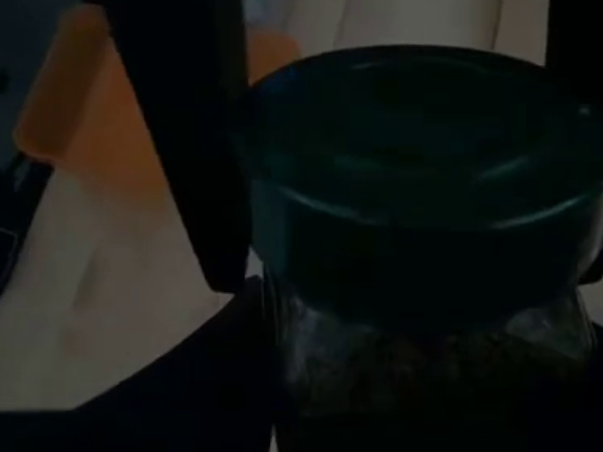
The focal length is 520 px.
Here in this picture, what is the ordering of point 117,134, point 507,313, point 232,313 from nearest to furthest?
point 507,313, point 232,313, point 117,134

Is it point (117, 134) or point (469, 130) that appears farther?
point (117, 134)

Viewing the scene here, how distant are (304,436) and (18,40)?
1676mm

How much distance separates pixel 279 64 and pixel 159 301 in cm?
20.2

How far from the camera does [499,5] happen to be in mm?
451

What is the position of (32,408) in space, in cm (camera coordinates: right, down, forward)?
(-19.0, 12.9, 38.9)

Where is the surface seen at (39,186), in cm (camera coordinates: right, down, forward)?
(-20.7, -3.2, 43.3)

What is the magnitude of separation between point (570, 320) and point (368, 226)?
3.6cm

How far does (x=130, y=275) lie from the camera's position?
412 millimetres

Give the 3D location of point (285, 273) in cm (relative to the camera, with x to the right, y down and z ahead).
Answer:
(-0.2, 0.6, 6.4)

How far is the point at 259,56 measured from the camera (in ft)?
1.328

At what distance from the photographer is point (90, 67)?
0.441 m

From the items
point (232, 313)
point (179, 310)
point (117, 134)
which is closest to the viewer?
point (232, 313)

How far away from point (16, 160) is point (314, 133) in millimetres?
424

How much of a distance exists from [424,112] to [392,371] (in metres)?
0.033

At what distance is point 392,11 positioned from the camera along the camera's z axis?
0.459m

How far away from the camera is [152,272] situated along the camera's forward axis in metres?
0.411

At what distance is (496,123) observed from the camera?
0.061 meters

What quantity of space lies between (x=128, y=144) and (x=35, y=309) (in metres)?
0.145

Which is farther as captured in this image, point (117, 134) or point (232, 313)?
point (117, 134)

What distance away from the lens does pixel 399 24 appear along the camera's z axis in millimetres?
455

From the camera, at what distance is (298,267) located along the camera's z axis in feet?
0.202

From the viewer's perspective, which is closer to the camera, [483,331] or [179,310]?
[483,331]
